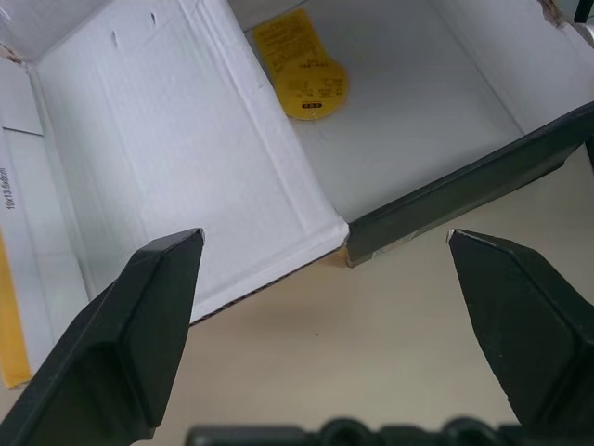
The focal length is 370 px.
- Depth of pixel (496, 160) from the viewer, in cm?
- 13.0 centimeters
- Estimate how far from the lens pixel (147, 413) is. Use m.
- 0.068 meters
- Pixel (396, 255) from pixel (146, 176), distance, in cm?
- 12.8 centimeters
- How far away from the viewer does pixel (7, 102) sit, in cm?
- 18.4 centimeters
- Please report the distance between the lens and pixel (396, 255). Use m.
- 0.186 meters
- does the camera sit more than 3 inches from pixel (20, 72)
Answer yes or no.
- yes
